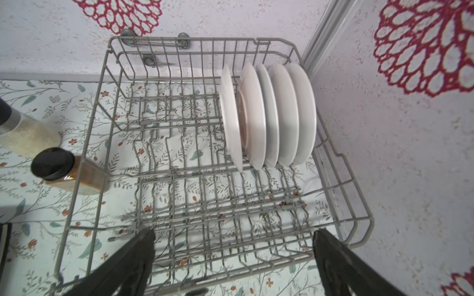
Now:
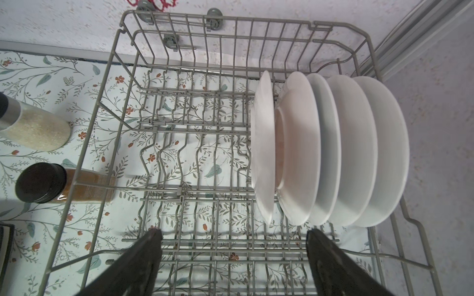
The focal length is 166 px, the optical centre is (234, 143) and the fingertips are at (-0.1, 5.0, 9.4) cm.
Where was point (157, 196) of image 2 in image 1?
[149, 181]
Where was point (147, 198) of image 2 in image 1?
[141, 182]
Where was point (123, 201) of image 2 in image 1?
[118, 190]
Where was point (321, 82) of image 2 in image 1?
[262, 68]
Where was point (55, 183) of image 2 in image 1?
[67, 161]
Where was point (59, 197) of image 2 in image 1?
[66, 178]
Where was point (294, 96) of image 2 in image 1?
[246, 80]
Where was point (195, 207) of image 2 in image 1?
[184, 184]
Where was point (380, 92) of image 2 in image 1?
[298, 71]
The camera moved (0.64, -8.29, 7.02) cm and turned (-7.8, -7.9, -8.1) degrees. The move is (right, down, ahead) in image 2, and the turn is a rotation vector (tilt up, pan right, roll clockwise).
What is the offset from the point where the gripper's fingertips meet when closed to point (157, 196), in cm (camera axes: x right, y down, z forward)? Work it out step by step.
Same point in image 1: (149, 181)
Lens distortion: small
With the camera's turn undone = (149, 181) rotated by (7.8, 7.9, 8.1) degrees = (175, 147)
Parallax in y = 147 − 196 = -49 px
Pixels from centre = 147 − 143 = 4 px
Depth = (focal length × move down − pixels from centre × move ahead) ÷ parallax = (166 × (-8.29) − 4 × 7.02) ÷ (-49) = (-1376.14 − 28.08) ÷ (-49) = -1404.22 ÷ (-49) = 28.7 cm
Right of the camera ≈ -13.5 cm
Down from the camera ≈ 8.6 cm
Offset = (right, down, depth) − fingertips = (-13.5, 8.6, 28.7) − (-0.1, 5.0, 9.4) = (-13.4, 3.6, 19.3) cm
Would the fingertips close on that exact spot? no
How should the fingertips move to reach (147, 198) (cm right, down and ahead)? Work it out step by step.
Same point in image 1: (141, 182)
Lens distortion: small
With the camera's turn undone = (141, 182) rotated by (7.8, 7.9, 8.1) degrees = (168, 146)
Parallax in y = 146 − 198 = -52 px
Pixels from centre = 146 − 143 = 3 px
Depth = (focal length × move down − pixels from centre × move ahead) ÷ parallax = (166 × (-8.29) − 3 × 7.02) ÷ (-52) = (-1376.14 − 21.06) ÷ (-52) = -1397.2 ÷ (-52) = 26.9 cm
Right of the camera ≈ -14.2 cm
Down from the camera ≈ 8.3 cm
Offset = (right, down, depth) − fingertips = (-14.2, 8.3, 26.9) − (-0.1, 5.0, 9.4) = (-14.1, 3.3, 17.5) cm
Would the fingertips close on that exact spot? no
